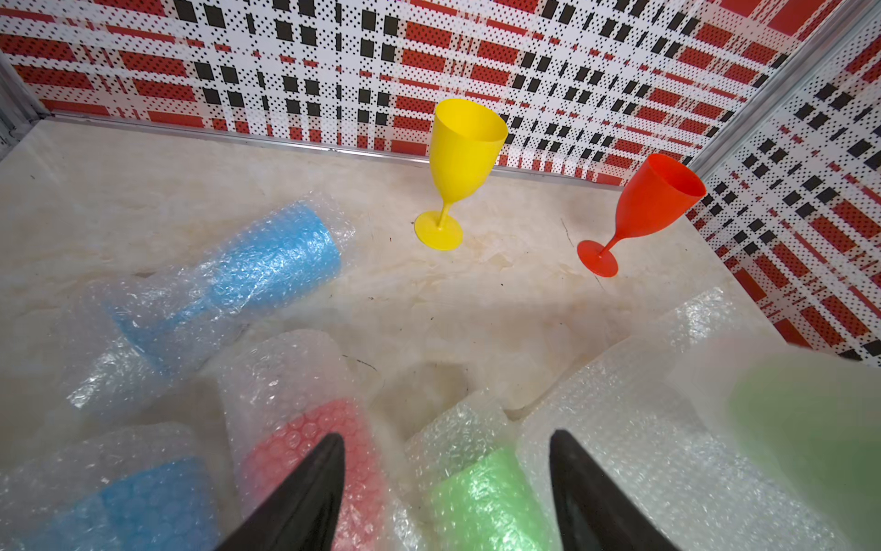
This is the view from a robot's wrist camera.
<question>How far laterally do the gripper fingers have to travel to be aligned with the yellow goblet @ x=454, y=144? (Unit: mm)</question>
<answer>right: 10 millimeters</answer>
<question>Vertical misalignment, gripper frame, to the yellow goblet: how much and which way? (Unit: mm)</question>
<answer>up: 54 millimeters</answer>
<question>Ignoring left-right and up-down, how far ahead of the fingers along the gripper's pointing direction is the yellow goblet? (Unit: mm)</question>
<answer>288 millimeters</answer>
